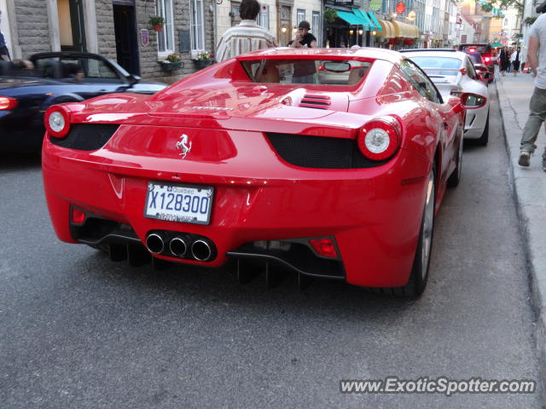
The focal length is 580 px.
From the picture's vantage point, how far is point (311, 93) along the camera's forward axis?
2.96 meters

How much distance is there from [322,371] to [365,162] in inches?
34.1

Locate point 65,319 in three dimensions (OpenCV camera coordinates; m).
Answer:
(-0.98, 0.54, 2.73)

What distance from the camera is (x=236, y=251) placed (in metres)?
2.54

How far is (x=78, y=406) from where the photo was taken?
2.07 meters

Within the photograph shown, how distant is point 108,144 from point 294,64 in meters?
1.49

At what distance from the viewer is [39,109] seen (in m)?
6.11

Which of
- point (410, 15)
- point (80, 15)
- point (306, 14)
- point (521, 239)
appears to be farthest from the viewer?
point (410, 15)

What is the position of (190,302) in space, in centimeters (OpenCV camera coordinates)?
(-41, 49, 292)

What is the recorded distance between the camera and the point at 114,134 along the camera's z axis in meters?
2.73

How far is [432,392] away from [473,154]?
587 centimetres

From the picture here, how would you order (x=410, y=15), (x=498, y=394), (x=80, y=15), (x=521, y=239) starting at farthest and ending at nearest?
(x=410, y=15) > (x=80, y=15) > (x=521, y=239) > (x=498, y=394)

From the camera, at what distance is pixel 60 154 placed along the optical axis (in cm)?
286

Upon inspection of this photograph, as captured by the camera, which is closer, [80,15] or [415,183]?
[415,183]

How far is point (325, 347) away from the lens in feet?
8.23

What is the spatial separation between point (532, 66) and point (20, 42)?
35.0 ft

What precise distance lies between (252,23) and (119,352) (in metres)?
4.76

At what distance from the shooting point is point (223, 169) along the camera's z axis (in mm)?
2445

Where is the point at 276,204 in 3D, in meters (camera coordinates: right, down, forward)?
(0.02, 0.00, 2.40)

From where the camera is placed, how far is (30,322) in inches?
106

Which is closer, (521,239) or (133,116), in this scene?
(133,116)

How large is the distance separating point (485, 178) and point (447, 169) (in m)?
2.26

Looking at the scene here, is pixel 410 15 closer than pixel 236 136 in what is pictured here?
No
